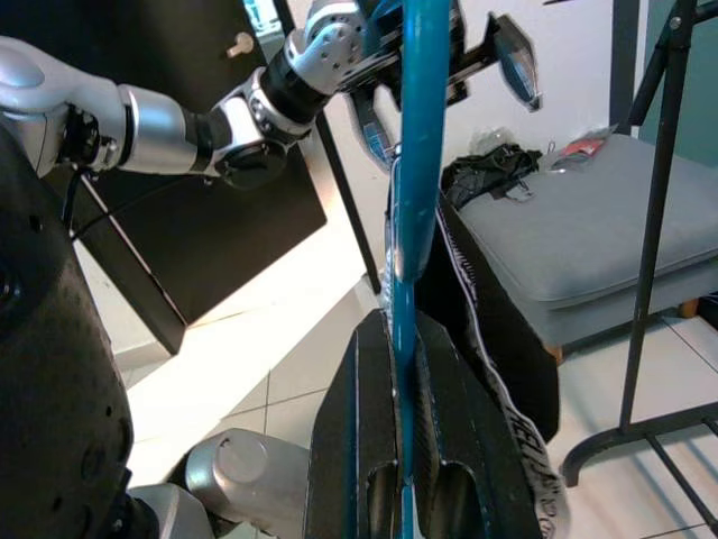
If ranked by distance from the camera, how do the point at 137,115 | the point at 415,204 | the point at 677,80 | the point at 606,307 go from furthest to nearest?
the point at 606,307
the point at 677,80
the point at 137,115
the point at 415,204

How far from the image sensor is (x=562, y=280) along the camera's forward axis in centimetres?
87.5

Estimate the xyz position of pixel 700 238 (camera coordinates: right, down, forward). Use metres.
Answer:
(0.664, -0.047, 0.870)

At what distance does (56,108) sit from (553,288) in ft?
2.71

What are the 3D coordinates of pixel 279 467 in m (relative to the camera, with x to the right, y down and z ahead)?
(-0.075, 0.194, 0.425)

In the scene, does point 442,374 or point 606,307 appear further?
point 606,307

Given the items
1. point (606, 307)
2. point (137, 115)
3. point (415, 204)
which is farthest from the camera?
point (606, 307)

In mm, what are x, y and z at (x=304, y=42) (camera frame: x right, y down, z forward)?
(-42, -171, 349)

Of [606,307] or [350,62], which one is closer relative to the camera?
[350,62]

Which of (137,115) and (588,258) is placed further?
(588,258)

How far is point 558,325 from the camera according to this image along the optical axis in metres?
0.84

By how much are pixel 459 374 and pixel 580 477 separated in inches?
38.54

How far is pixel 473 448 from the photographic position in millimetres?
66

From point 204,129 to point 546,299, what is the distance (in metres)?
0.70

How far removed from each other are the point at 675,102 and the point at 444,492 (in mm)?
618

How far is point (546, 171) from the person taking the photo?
45.37 inches

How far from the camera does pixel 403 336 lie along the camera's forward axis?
0.08 meters

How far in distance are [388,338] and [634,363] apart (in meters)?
0.74

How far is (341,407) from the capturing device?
0.07 m

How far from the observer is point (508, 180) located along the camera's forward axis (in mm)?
1182

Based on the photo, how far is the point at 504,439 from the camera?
0.07 metres

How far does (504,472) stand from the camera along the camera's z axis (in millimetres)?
64

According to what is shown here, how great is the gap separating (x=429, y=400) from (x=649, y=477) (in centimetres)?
100.8
